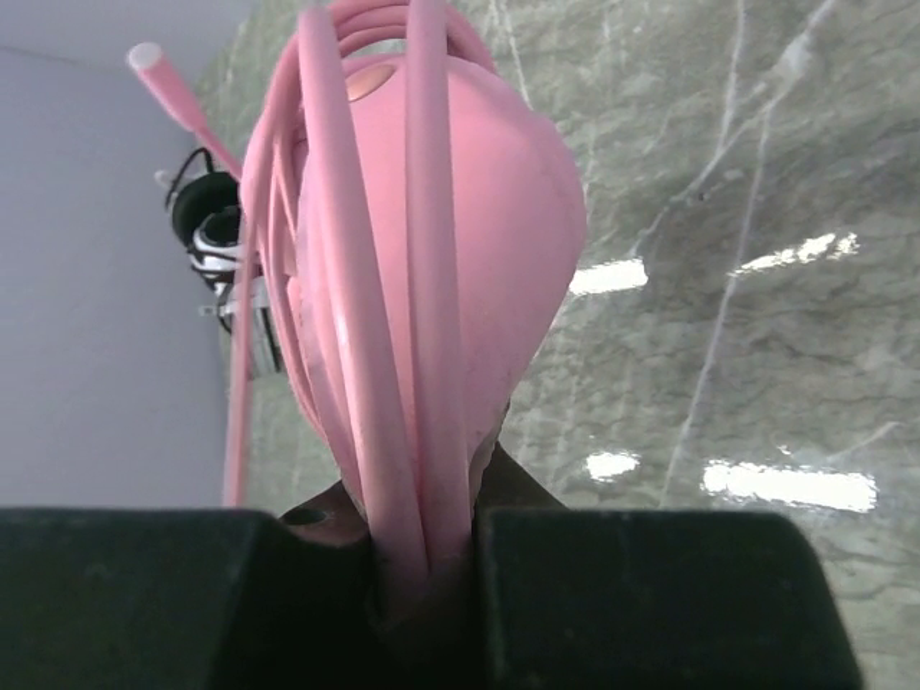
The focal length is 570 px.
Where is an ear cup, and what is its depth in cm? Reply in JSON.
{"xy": [212, 193], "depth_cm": 57.1}
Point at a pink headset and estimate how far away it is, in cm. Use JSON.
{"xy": [417, 222], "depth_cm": 7.2}
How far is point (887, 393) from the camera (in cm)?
24.2
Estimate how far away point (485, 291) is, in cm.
8.5
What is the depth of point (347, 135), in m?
0.07
